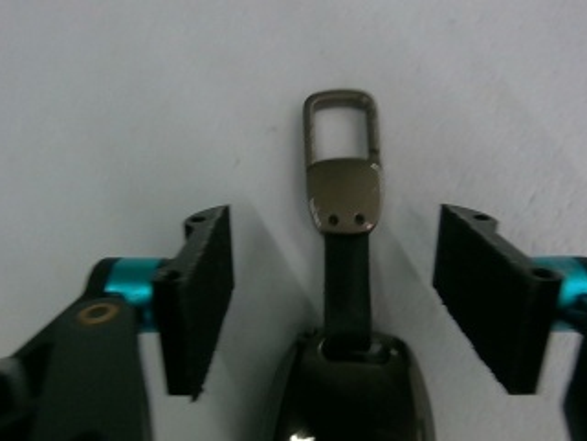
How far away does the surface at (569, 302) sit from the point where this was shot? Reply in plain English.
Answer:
About 2.7in.
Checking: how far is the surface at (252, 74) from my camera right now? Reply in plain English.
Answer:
Close to 4.7in.
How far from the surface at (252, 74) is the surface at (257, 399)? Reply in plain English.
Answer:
My estimate is 3.6in.
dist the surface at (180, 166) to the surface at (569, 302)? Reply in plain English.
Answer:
Close to 3.8in.
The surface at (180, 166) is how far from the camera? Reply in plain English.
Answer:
Approximately 4.5in.
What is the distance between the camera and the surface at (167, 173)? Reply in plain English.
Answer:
Looks like 4.5in.
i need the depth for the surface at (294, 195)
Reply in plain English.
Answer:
I'd estimate 4.4in.
